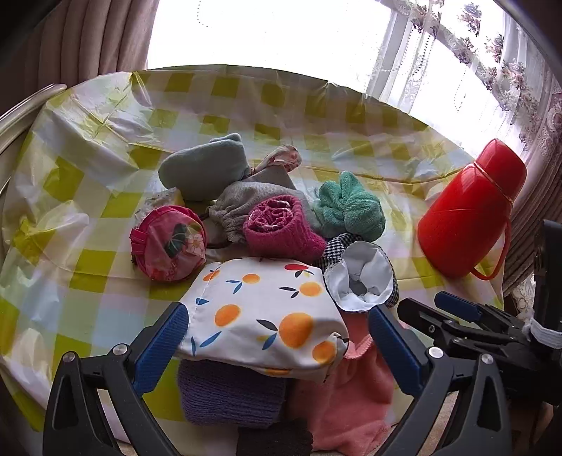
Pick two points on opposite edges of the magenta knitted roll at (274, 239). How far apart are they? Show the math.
Physical size ~ 5.5 cm
Endpoints: (252, 254), (306, 219)
Apparent size = sqrt((306 - 252)**2 + (254 - 219)**2) = 64 px
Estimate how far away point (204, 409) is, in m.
0.094
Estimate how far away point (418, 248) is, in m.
0.302
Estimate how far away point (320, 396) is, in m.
0.127
